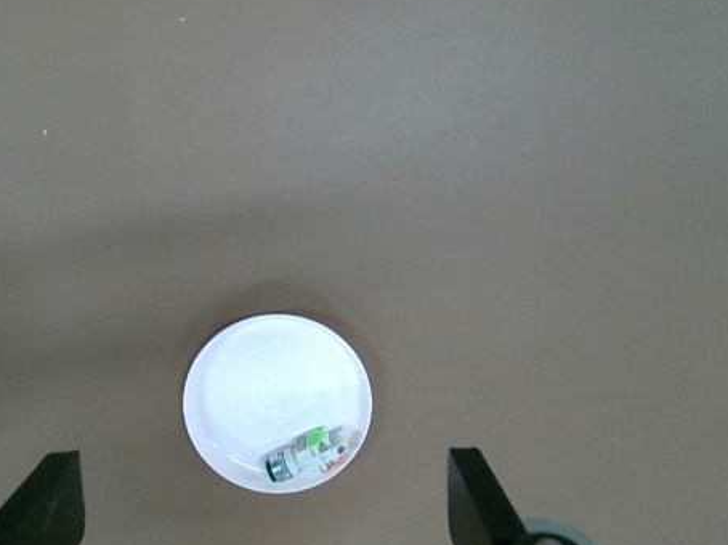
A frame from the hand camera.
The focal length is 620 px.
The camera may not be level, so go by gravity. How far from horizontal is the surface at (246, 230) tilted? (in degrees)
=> 0°
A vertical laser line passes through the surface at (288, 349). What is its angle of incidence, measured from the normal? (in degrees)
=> 2°
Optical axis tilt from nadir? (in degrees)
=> 13°
